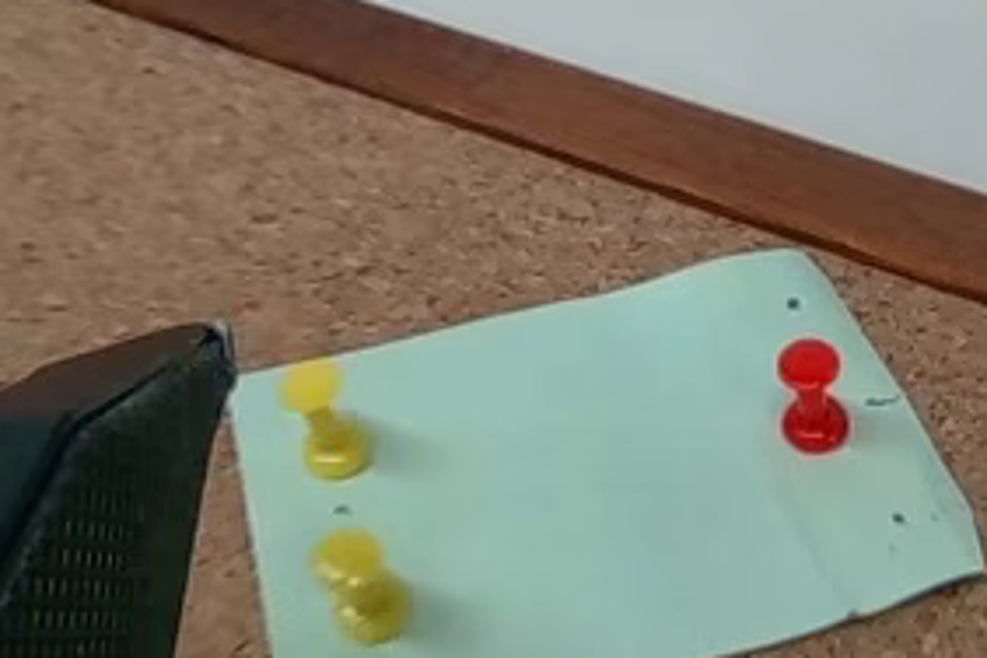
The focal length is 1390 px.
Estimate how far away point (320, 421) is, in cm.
15.1
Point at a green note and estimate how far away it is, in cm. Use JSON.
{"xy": [603, 505], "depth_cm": 14.8}
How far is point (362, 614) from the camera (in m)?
0.137
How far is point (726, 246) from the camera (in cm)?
17.9
